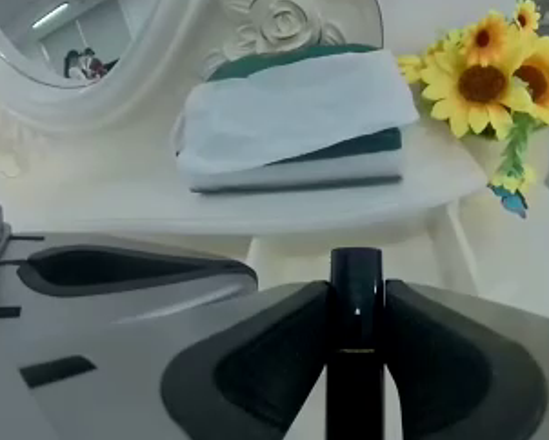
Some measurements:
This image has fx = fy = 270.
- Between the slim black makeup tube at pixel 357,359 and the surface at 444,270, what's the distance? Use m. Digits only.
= 0.116
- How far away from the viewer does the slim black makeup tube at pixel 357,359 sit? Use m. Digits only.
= 0.109
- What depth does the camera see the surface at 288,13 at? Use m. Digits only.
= 0.180
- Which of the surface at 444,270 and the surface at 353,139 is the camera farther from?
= surface at 444,270
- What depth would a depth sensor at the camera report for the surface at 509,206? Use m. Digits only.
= 0.139
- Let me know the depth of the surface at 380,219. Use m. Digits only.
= 0.164
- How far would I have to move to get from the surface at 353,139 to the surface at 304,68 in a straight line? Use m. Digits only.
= 0.062
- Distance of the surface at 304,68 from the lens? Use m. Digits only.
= 0.162
